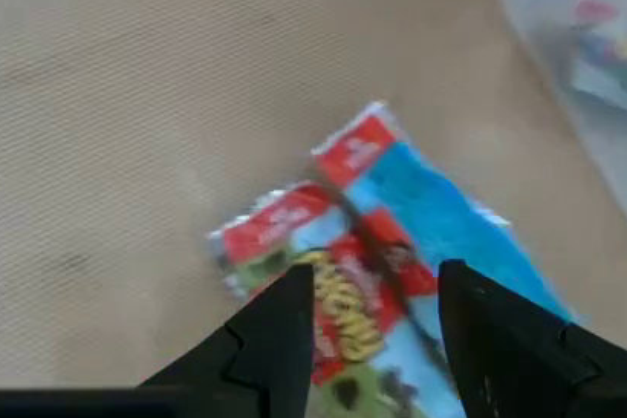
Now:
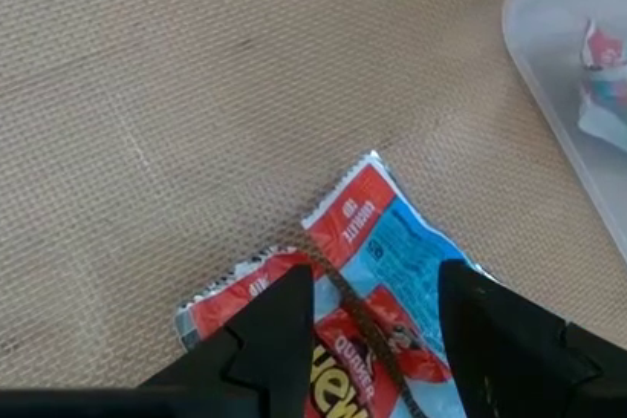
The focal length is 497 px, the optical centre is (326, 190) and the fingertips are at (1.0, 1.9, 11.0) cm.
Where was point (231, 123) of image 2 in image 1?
[252, 79]
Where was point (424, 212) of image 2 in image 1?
[426, 154]
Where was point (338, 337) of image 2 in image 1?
[347, 256]
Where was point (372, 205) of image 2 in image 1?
[375, 144]
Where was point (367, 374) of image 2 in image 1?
[373, 289]
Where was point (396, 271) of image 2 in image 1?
[396, 197]
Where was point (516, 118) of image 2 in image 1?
[514, 80]
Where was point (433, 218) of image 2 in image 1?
[434, 159]
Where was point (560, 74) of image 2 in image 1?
[553, 38]
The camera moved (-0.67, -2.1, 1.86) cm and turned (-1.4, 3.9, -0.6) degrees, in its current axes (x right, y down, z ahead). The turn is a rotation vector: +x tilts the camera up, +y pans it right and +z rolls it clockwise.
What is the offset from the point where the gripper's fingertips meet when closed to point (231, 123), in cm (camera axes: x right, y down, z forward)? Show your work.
In image 1: (252, 79)
Lens distortion: small
Without the rotation = (252, 79) rotated by (1.4, -3.9, 0.6) degrees = (218, 64)
Disparity in y = 64 - 123 = -59 px
Pixels from centre = 64 - 190 = -126 px
Depth = (focal length * move down - pixels from centre * move ahead) / disparity = (497 * (-2.1) - (-126) * 1.86) / (-59) = (-1043.7 - (-234.36)) / (-59) = -809.34 / (-59) = 13.7 cm
Right of the camera = (x - centre x) * depth / focal length = (231 - 326) * 13.7 / 497 = -2.6 cm
Down from the camera = (y - centre y) * depth / focal length = (123 - 190) * 13.7 / 497 = -1.8 cm
Offset = (right, down, depth) - fingertips = (-2.6, -1.8, 13.7) - (1.0, 1.9, 11.0) = (-3.6, -3.7, 2.7) cm
Would the fingertips close on that exact spot? no
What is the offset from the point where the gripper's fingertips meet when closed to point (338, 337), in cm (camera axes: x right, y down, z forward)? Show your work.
In image 1: (347, 256)
Lens distortion: small
Without the rotation = (347, 256) rotated by (1.4, -3.9, 0.6) degrees = (313, 244)
Disparity in y = 244 - 337 = -93 px
Pixels from centre = 244 - 190 = 54 px
Depth = (focal length * move down - pixels from centre * move ahead) / disparity = (497 * (-2.1) - 54 * 1.86) / (-93) = (-1043.7 - 100.44) / (-93) = -1144.14 / (-93) = 12.3 cm
Right of the camera = (x - centre x) * depth / focal length = (338 - 326) * 12.3 / 497 = 0.3 cm
Down from the camera = (y - centre y) * depth / focal length = (337 - 190) * 12.3 / 497 = 3.6 cm
Offset = (right, down, depth) - fingertips = (0.3, 3.6, 12.3) - (1.0, 1.9, 11.0) = (-0.7, 1.7, 1.3) cm
Would the fingertips close on that exact spot? no
